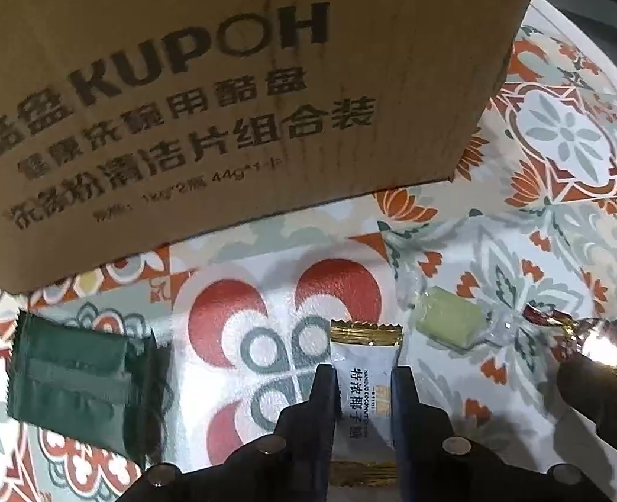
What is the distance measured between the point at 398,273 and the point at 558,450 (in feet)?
0.331

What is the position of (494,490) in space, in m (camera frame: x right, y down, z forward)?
(0.036, 0.047, 0.054)

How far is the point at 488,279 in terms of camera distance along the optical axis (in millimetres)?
138

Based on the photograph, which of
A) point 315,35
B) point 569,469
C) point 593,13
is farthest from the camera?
point 593,13

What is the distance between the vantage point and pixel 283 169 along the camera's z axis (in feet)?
0.415

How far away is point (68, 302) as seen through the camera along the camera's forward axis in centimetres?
14.7

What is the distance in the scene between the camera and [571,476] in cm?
5.1

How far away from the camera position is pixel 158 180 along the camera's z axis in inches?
4.44

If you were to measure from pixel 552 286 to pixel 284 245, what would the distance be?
0.392 ft

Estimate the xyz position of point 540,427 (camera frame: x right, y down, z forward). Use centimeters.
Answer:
(8.9, 6.8, 10.8)

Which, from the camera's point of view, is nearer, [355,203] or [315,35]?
[315,35]

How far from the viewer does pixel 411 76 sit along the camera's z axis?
97mm

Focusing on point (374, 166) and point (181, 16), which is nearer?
point (181, 16)

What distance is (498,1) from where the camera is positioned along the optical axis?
0.071 metres

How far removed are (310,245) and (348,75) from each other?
7.4cm

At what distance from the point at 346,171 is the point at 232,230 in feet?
0.180

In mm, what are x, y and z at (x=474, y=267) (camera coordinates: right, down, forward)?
(69, 6, 140)

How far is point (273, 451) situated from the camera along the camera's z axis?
0.239 feet

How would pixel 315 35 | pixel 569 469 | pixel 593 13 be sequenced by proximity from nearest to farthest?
pixel 569 469 < pixel 315 35 < pixel 593 13

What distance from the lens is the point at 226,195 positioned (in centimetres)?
13.1

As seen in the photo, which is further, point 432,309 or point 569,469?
point 432,309

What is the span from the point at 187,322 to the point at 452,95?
0.128 m
